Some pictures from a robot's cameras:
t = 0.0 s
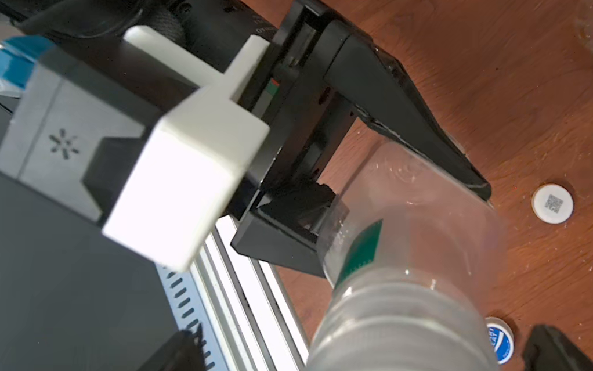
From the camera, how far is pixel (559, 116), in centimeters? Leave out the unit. 29.4
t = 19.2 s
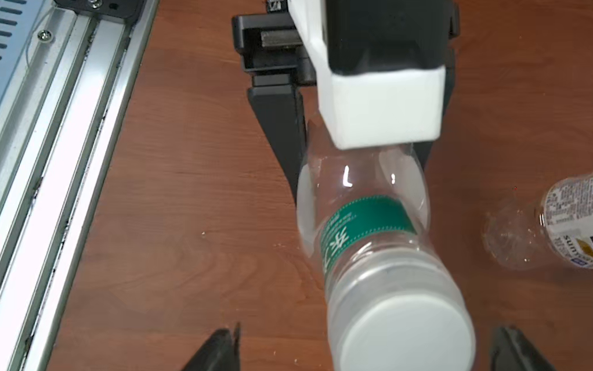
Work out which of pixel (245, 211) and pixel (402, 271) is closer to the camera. pixel (402, 271)
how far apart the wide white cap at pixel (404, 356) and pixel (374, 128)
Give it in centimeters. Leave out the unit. 5.5
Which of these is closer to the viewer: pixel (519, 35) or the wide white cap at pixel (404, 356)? wide white cap at pixel (404, 356)
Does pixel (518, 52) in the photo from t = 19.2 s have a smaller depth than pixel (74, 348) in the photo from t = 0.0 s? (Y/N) Y.
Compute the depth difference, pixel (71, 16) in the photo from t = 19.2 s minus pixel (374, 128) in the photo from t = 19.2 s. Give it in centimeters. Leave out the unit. 28.6
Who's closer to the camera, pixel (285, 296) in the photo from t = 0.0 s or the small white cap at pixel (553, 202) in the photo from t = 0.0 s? small white cap at pixel (553, 202) in the photo from t = 0.0 s
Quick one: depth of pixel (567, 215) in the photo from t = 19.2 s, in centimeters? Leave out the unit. 25.7
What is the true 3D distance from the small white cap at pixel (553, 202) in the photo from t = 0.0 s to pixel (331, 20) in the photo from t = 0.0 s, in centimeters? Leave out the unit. 25.8
